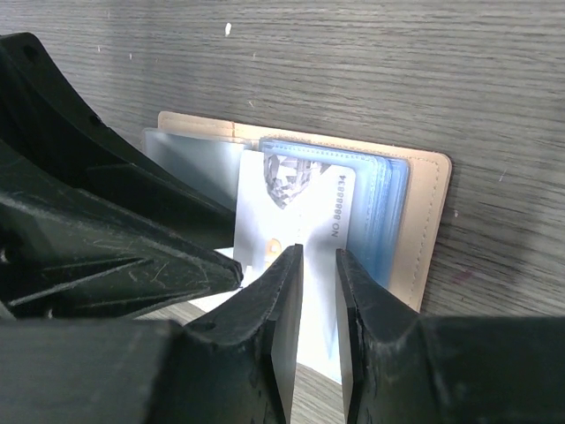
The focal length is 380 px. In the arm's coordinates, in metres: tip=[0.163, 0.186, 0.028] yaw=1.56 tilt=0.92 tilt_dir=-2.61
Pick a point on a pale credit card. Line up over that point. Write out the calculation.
Pale credit card: at (294, 190)
Going straight down, the gripper lands at: (324, 253)
Offset right in the image ~ -0.013 m
Offset up in the image ~ 0.025 m
Image right, in the arm's axes = (cos(yaw), sin(yaw)) = (cos(1.56), sin(1.56)) = (0.011, 1.000)
Image up, in the arm's axes = (-sin(yaw), cos(yaw)) = (-1.000, 0.011)
Move = offset right * image right + offset up * image up = -0.013 * (0.011, 1.000) + 0.025 * (-1.000, 0.011) = (-0.025, -0.013) m
Goal = tip + move = (0.163, 0.186) + (-0.025, -0.013) = (0.138, 0.173) m
Length of the move = sqrt((-0.025)**2 + (-0.013)**2) = 0.028 m
Lined up already (within 0.02 m)? 0.028 >= 0.02, so no
